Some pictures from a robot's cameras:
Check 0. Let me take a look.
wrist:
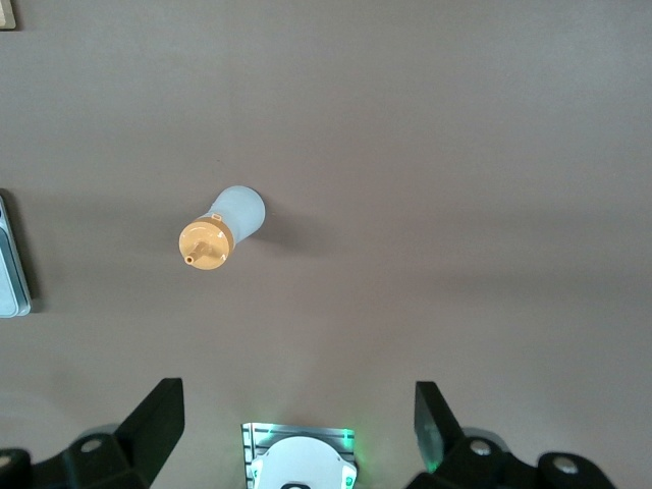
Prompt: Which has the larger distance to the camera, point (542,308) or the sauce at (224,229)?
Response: point (542,308)

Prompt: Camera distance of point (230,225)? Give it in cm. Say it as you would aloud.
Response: forty-three centimetres

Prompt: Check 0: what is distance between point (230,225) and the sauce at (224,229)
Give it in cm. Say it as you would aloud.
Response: two centimetres

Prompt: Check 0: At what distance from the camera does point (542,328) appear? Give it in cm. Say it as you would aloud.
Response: fifty-eight centimetres

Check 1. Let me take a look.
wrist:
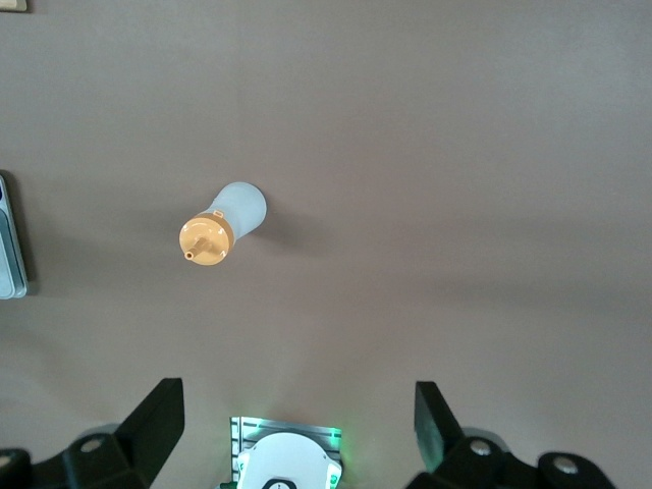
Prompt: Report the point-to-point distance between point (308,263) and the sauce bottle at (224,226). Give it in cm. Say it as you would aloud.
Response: nineteen centimetres

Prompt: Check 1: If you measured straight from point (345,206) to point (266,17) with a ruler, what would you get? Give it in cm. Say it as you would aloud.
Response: twenty-five centimetres

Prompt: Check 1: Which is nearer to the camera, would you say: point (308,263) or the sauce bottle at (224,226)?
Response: the sauce bottle at (224,226)

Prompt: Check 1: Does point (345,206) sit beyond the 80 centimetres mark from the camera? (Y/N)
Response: N

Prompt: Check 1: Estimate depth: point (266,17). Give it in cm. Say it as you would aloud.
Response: forty-eight centimetres

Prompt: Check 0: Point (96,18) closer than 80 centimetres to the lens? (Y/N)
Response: Y

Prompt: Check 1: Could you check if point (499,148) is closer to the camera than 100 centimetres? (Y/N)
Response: Y

